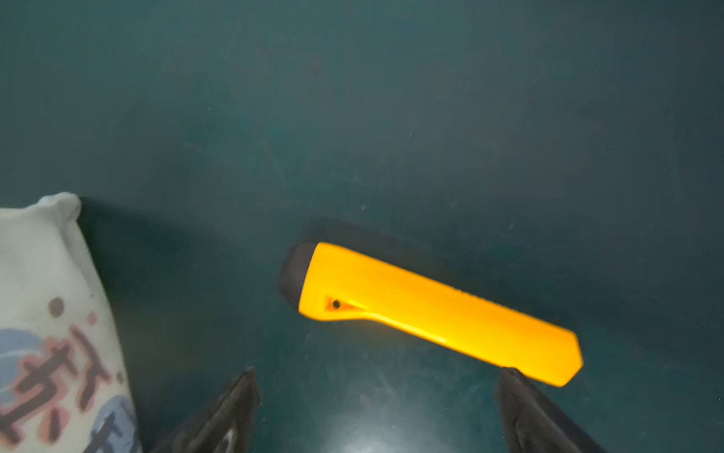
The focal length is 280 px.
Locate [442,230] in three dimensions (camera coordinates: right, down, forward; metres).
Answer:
(0.045, 0.002, 0.159)

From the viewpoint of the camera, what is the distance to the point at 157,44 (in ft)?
0.807

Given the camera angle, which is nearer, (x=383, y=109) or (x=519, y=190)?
(x=519, y=190)

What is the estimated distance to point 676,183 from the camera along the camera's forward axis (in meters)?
0.133

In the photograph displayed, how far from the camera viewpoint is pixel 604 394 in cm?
12.9

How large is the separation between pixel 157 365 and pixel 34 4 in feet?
1.264

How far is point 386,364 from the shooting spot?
15.7 centimetres

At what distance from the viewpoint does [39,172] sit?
0.871 feet

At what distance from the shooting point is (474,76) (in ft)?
0.547

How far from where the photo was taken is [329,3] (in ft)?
0.666

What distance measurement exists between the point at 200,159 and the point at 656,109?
28.0 cm

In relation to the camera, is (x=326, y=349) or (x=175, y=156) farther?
(x=175, y=156)

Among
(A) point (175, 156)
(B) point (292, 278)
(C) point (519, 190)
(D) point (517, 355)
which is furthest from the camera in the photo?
(A) point (175, 156)

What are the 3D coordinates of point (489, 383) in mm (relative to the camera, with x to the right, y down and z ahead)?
(65, 74, 142)

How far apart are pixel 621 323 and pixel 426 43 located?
177 mm

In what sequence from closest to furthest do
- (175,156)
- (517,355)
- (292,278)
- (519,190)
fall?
(517,355) < (519,190) < (292,278) < (175,156)

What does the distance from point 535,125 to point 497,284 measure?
84 mm

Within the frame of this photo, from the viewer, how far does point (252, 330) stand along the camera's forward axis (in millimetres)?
182

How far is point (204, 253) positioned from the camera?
0.662ft

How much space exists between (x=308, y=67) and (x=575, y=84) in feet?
0.539

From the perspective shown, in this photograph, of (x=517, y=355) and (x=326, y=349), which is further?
(x=326, y=349)

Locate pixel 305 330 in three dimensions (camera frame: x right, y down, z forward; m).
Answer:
(-0.034, 0.059, 0.172)
